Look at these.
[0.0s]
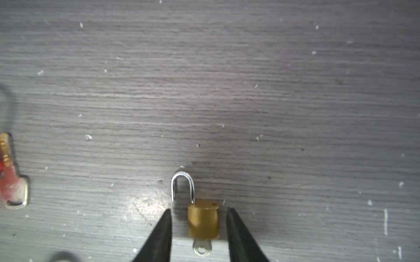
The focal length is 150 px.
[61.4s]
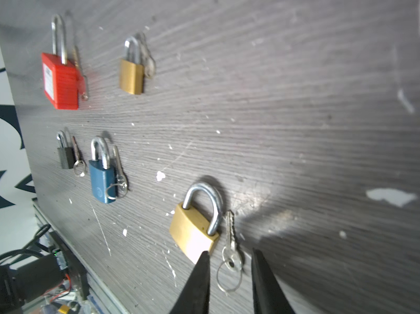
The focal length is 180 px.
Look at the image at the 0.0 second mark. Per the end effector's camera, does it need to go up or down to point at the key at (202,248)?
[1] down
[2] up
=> 1
